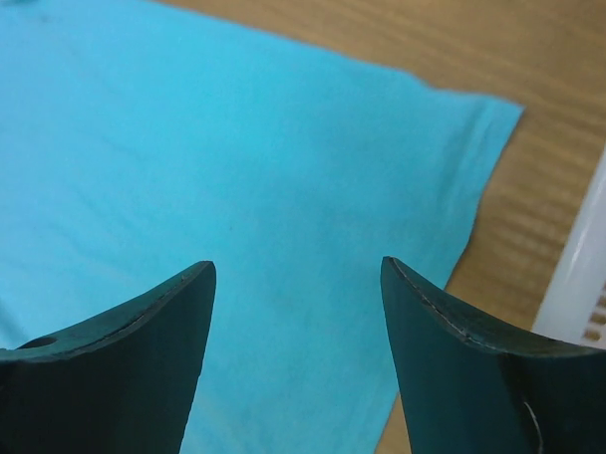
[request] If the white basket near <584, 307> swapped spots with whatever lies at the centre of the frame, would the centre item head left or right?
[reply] right
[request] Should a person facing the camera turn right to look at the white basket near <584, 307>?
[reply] no
